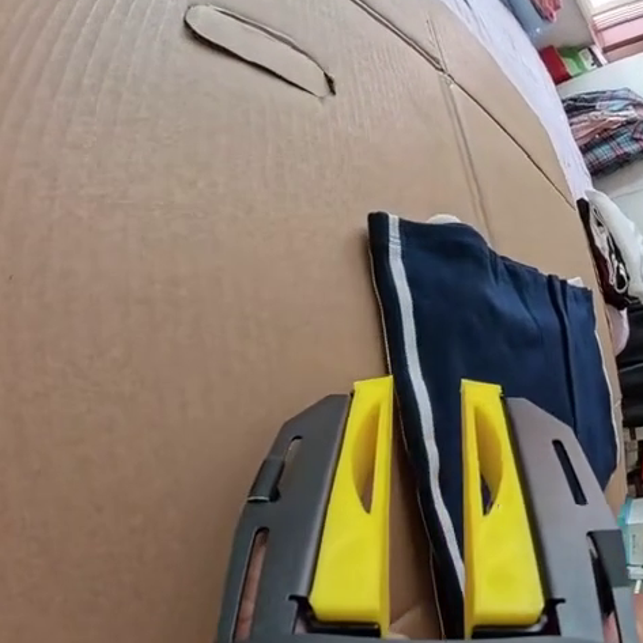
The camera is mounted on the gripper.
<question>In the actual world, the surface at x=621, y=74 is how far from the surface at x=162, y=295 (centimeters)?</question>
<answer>448.2 cm</answer>
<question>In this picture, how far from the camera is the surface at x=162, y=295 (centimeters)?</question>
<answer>21.0 cm</answer>
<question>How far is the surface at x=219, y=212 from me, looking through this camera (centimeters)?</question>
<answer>24.7 cm</answer>
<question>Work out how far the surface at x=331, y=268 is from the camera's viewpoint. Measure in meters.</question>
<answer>0.300 m</answer>
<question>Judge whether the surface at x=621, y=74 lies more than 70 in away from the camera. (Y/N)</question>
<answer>Y</answer>
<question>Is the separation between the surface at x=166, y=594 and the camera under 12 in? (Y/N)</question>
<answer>Y</answer>
